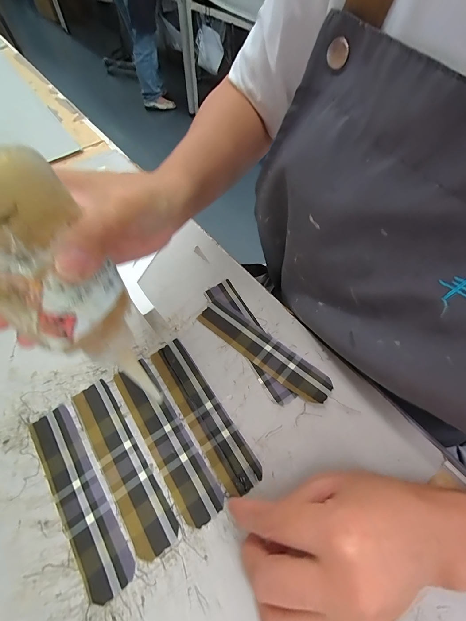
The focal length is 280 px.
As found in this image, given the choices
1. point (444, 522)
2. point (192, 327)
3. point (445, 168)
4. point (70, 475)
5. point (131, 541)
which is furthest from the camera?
point (192, 327)

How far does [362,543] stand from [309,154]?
233mm

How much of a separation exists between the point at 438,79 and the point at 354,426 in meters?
0.23

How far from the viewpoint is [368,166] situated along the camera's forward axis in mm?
167

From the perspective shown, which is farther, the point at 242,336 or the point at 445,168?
the point at 242,336

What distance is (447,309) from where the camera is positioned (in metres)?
0.16

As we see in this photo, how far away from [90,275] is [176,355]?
0.14 metres

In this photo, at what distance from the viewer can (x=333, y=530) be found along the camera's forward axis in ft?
0.47

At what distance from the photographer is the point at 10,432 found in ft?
0.78

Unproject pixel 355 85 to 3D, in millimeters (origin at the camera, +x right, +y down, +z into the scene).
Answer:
(75, -138, 172)

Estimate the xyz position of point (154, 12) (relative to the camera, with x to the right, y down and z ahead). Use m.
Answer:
(-0.413, -1.576, 1.482)

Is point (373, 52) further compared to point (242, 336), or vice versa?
point (242, 336)

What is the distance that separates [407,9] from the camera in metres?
0.15

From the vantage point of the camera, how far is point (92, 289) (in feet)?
0.48

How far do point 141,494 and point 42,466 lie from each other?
0.09 metres

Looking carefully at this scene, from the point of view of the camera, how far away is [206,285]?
0.31 m

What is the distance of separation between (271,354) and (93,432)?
0.555 ft

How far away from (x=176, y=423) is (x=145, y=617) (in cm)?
11.8

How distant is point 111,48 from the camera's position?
1.95 m

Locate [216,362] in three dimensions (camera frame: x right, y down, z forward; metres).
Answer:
(-0.015, 0.050, 0.268)

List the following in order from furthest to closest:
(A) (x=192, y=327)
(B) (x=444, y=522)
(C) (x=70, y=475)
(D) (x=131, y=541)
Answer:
1. (A) (x=192, y=327)
2. (C) (x=70, y=475)
3. (D) (x=131, y=541)
4. (B) (x=444, y=522)

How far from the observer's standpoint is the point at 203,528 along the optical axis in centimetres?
20.5

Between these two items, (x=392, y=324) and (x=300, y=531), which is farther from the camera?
(x=392, y=324)
